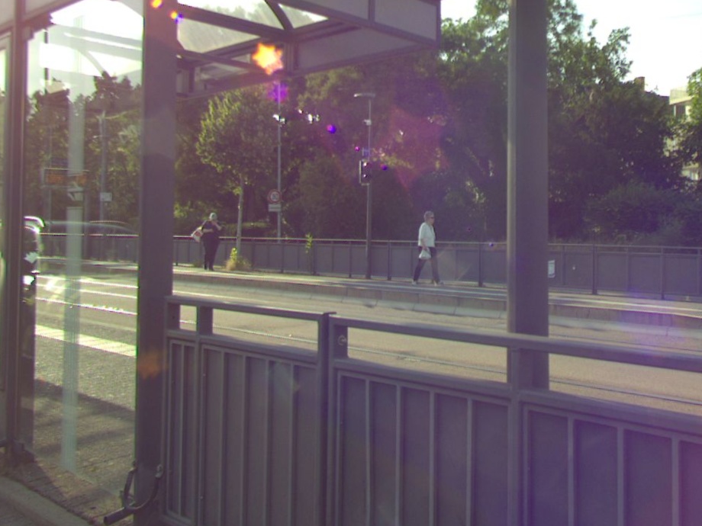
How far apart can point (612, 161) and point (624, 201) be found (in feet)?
15.1

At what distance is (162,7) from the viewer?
3.09 m

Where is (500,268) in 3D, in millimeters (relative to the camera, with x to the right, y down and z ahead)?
(3255, 133, 16247)

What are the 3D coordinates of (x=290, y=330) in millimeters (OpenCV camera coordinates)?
(-869, 957, 11552)

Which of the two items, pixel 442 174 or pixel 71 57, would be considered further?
pixel 442 174

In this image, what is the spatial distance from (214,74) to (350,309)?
9549mm

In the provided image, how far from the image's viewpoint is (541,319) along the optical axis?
1218 centimetres

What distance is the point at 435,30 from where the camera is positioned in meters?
4.28

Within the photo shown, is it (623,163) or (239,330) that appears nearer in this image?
(239,330)

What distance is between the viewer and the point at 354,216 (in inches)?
1263

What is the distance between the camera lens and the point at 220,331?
1194 centimetres

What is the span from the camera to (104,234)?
50.8 meters

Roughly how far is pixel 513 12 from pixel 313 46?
3.47 meters

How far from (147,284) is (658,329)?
14641 millimetres

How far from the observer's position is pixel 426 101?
28818 mm

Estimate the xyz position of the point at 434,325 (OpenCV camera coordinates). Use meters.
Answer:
(1.36, 0.98, 12.25)

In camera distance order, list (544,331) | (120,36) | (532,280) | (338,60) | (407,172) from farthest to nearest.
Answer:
(407,172) → (532,280) → (544,331) → (338,60) → (120,36)

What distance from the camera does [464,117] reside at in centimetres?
2903

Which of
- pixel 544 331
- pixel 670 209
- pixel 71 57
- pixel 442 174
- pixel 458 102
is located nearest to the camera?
pixel 71 57

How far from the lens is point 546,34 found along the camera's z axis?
1803mm

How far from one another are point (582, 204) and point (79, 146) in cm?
2843

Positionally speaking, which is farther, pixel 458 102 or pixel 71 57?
pixel 458 102

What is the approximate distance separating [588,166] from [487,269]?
17.5 m
